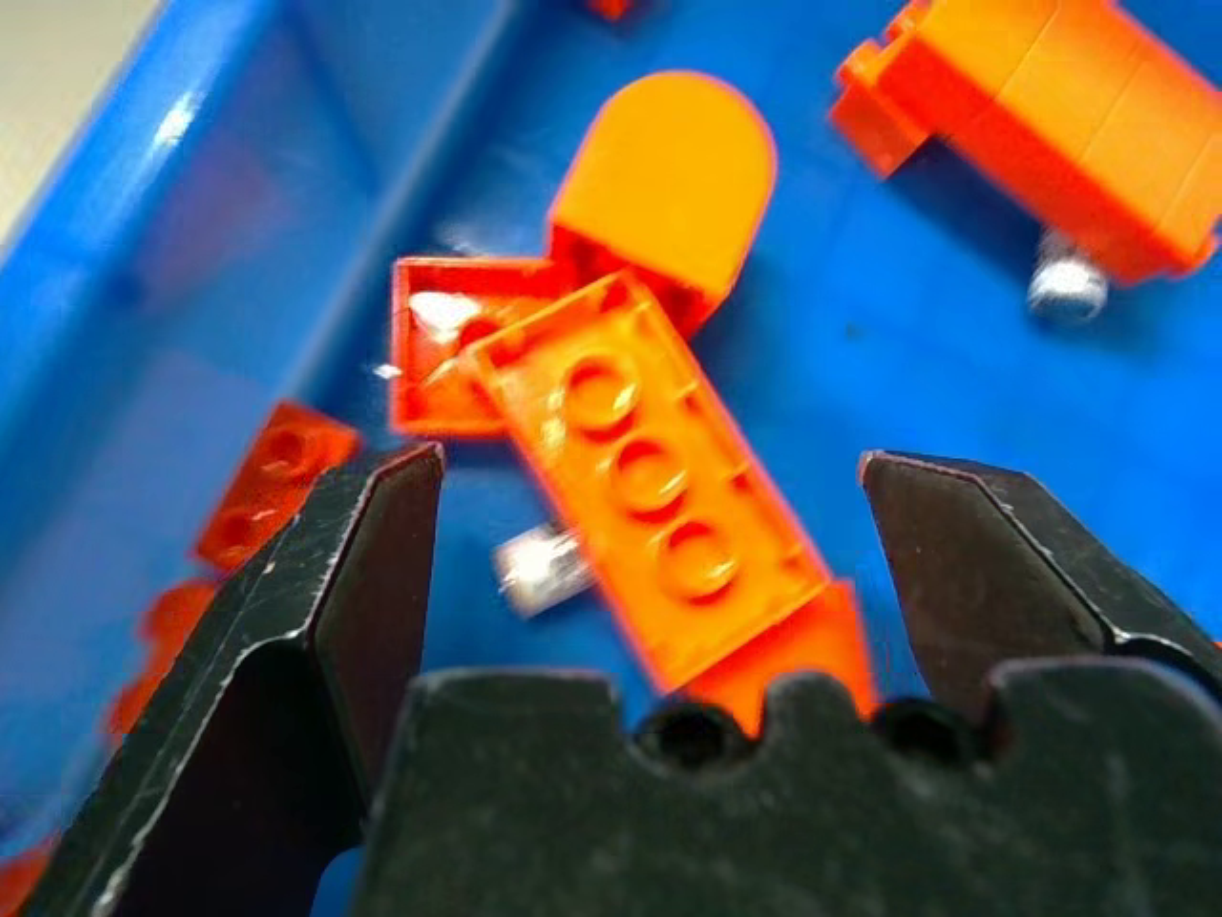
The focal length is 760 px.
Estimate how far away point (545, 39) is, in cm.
14.3
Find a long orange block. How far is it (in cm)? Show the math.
Pixel: (701, 558)
Endpoints: (556, 306), (748, 640)
Size in the image = sqrt((748 - 556)**2 + (640 - 306)**2) = 385 px
Actual size ~ 5.6 cm
Depth = focal length * actual size / size in the image = 760 * 5.6 / 385 = 11.1 cm
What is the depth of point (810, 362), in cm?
14.1
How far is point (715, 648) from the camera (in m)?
0.10
